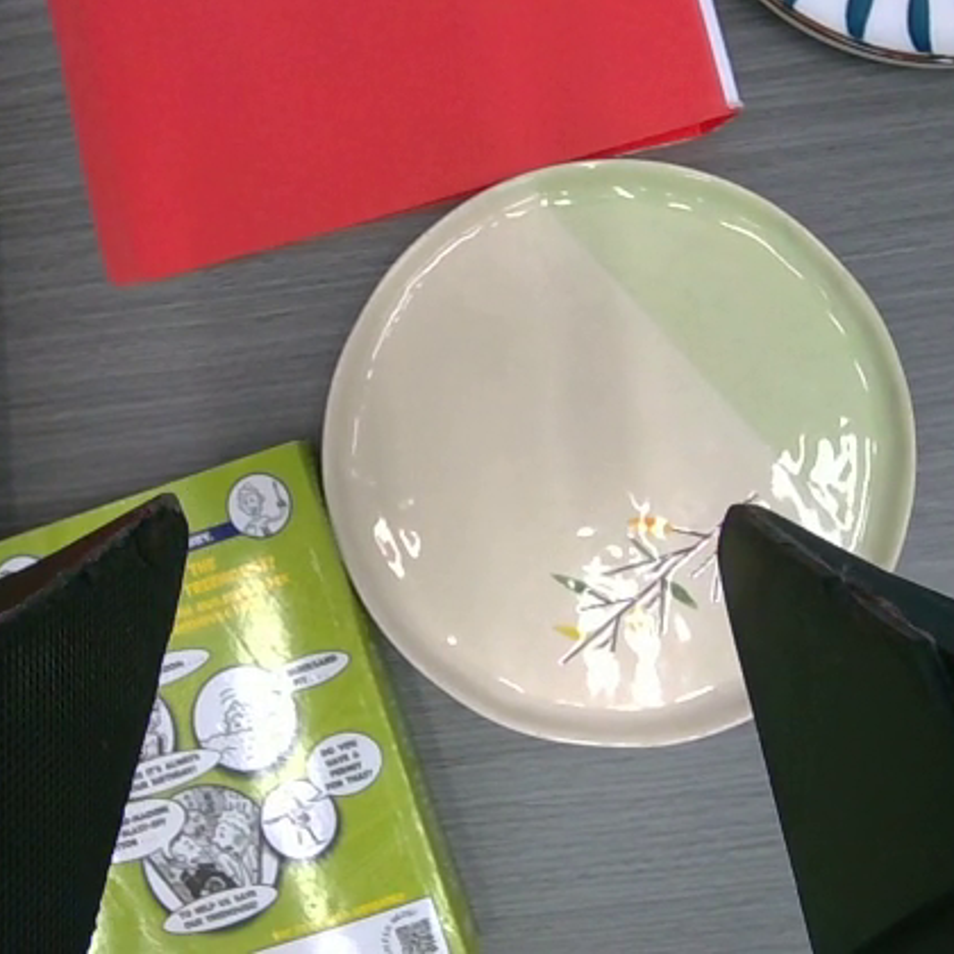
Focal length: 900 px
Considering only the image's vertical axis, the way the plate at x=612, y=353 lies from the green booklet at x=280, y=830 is up.
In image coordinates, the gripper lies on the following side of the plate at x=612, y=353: left.
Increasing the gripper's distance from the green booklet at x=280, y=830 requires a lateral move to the right.
